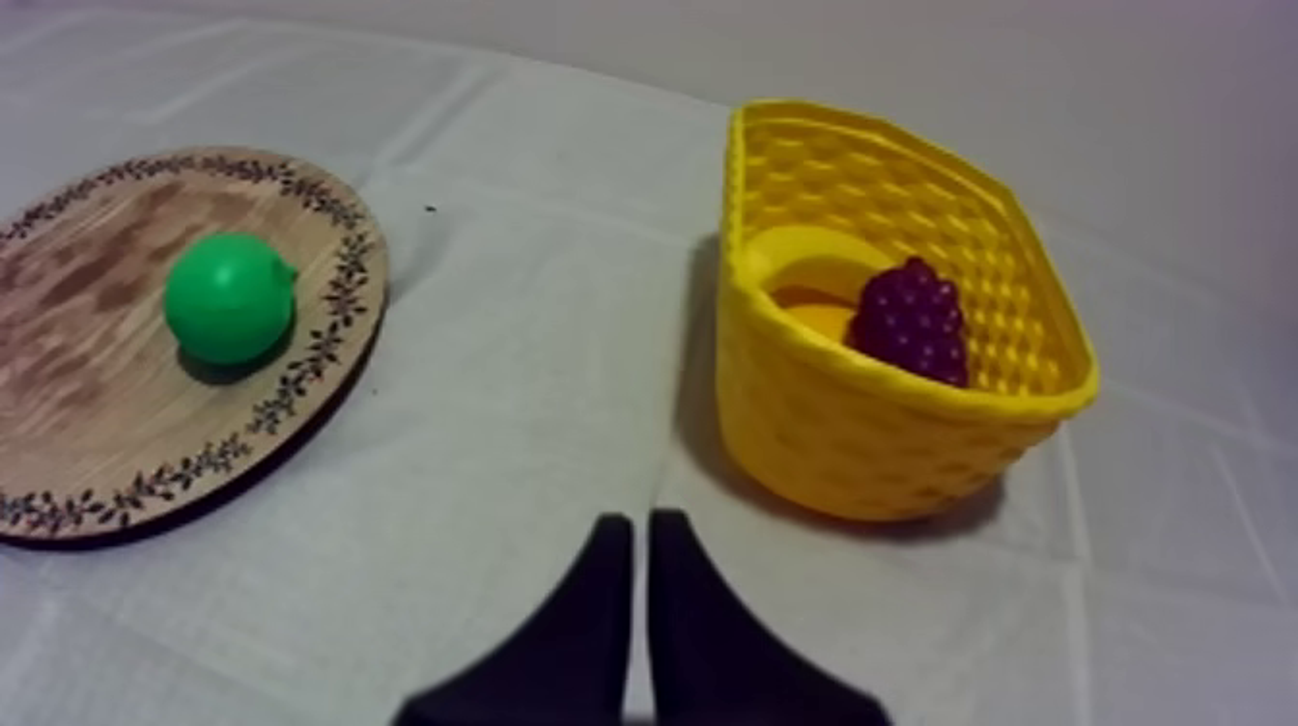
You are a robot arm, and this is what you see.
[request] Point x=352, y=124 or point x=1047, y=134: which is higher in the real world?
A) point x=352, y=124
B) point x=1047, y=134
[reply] B
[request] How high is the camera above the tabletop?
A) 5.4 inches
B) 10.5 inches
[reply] B
